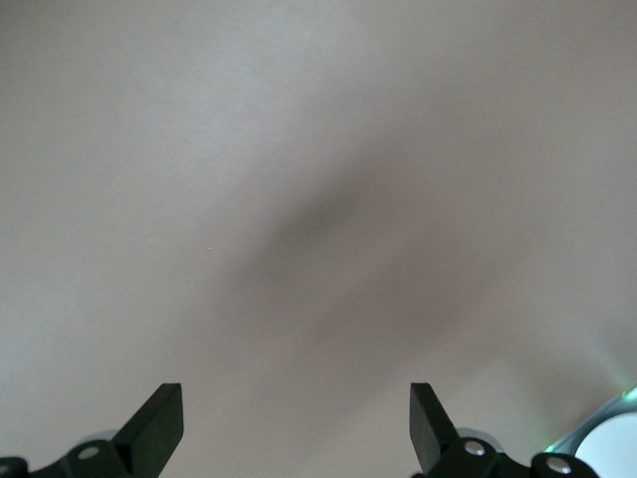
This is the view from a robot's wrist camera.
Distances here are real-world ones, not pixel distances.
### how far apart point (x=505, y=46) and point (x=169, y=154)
Approx. 35.9 cm.

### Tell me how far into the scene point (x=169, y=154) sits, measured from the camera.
Approx. 38.2 cm.

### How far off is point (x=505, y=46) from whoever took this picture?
Approx. 39.4 cm.

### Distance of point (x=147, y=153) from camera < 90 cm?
Yes.

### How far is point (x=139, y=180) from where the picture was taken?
Approx. 38.5 cm.

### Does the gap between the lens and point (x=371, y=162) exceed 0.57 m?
No.

